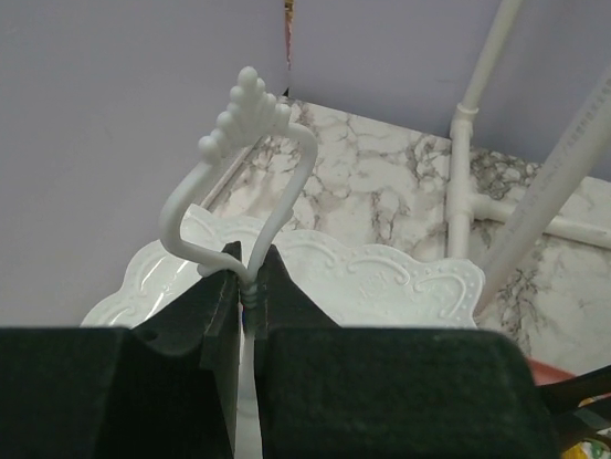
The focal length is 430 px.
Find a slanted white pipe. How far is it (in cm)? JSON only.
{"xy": [594, 126], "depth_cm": 25.8}
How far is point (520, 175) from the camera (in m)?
0.640
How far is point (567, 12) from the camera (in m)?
0.553
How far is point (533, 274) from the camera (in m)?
0.513
